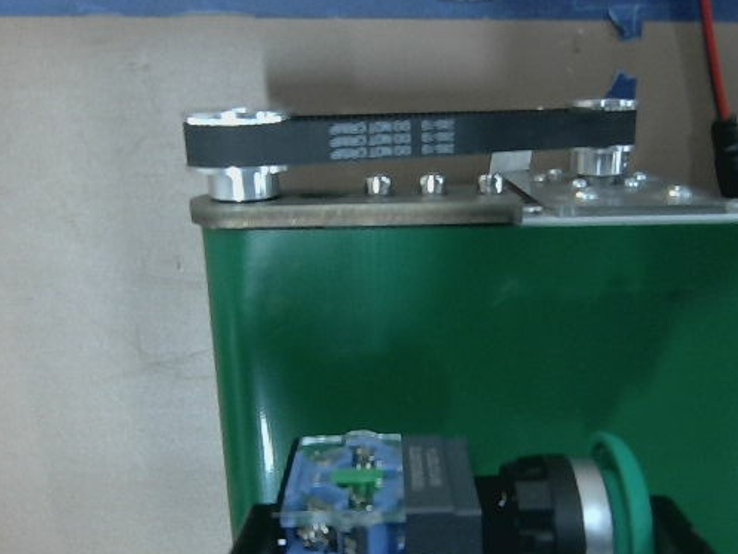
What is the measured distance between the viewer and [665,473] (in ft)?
0.629

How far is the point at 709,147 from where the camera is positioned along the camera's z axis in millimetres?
234

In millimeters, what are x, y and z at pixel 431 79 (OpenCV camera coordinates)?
(21, -65, 227)

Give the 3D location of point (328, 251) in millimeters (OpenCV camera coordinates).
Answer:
(-10, -6, 169)

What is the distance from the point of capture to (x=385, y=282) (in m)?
0.172

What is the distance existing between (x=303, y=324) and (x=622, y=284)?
0.270 ft

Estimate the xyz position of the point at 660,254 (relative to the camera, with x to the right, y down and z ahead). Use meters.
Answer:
(0.074, -0.006, 0.171)

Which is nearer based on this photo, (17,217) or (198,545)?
(17,217)

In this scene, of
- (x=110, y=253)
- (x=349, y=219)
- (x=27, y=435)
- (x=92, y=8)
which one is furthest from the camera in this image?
(x=27, y=435)

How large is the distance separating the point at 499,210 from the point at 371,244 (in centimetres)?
3.2

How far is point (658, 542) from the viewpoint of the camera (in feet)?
0.433

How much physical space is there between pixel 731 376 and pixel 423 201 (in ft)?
0.321

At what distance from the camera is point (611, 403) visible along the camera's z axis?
185mm

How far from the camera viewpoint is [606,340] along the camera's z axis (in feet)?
0.587

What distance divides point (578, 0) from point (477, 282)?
0.110 metres

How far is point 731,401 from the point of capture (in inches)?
7.31

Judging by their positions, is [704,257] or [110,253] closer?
[704,257]

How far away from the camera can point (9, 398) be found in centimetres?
25.8

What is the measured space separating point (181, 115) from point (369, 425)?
120mm

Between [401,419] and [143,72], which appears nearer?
[401,419]

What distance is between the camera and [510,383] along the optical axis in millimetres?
182

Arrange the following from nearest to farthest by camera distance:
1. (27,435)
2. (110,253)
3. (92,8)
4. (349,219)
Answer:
(349,219) < (92,8) < (110,253) < (27,435)
